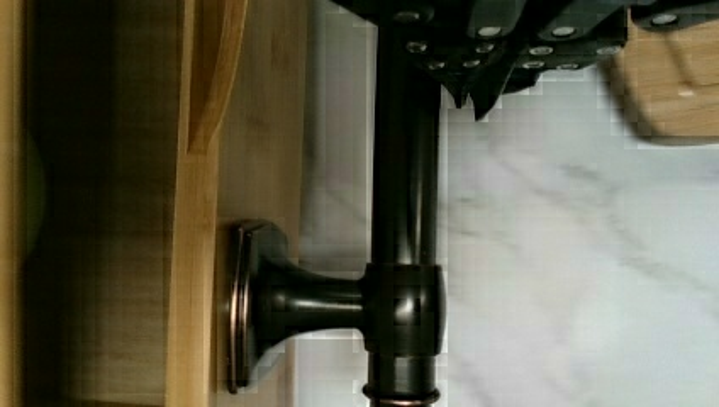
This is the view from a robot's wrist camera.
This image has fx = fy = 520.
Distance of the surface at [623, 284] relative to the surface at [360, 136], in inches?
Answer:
5.7 inches
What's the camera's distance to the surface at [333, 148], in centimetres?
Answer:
26.8 centimetres
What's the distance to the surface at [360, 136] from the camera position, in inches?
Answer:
10.5 inches
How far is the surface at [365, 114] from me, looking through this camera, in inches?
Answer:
10.6 inches
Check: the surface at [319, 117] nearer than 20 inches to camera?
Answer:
Yes
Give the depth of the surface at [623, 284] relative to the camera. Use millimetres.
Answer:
244 millimetres
